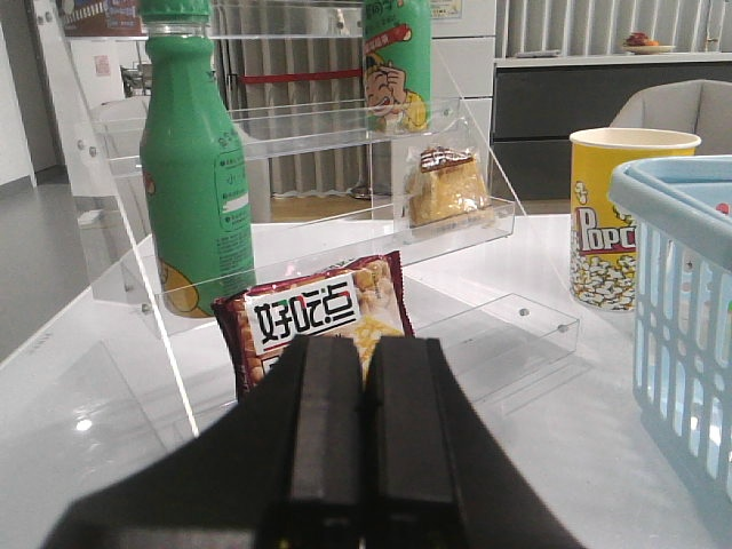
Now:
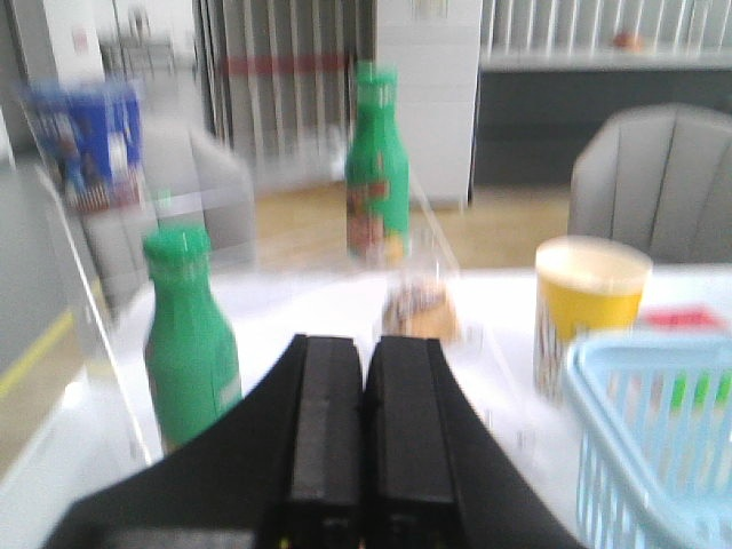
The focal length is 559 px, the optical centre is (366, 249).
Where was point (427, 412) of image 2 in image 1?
on the gripper
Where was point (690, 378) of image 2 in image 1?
out of view
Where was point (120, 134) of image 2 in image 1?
out of view
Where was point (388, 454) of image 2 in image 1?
on the gripper
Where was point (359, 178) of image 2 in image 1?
[375, 19]
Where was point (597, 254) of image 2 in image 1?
[638, 132]
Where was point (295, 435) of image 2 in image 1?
on the gripper
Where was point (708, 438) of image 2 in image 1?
out of view
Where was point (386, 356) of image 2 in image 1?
on the gripper
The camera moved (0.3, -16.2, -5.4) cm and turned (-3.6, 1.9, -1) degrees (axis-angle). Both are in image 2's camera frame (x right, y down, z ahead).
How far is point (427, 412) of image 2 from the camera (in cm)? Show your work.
Match in image 1: it moves with the camera, so can't triangulate
Estimated depth ≈ 8.8 cm
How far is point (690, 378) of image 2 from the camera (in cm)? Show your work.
Match in image 1: out of view, so can't triangulate
Estimated depth ≈ 47.6 cm
